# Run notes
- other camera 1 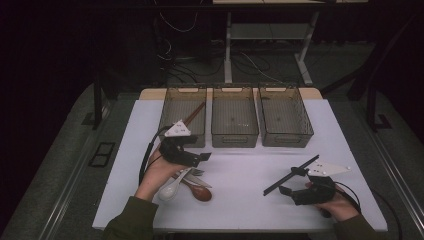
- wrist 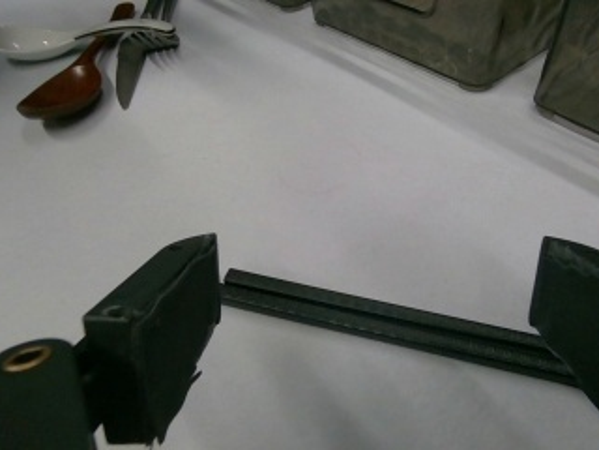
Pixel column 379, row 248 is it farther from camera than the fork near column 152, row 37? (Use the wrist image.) no
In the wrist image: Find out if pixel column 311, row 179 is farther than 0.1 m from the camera yes
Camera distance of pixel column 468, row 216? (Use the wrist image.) Depth: 0.158 m.
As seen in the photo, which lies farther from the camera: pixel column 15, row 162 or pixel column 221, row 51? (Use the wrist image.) Pixel column 221, row 51 is further away.
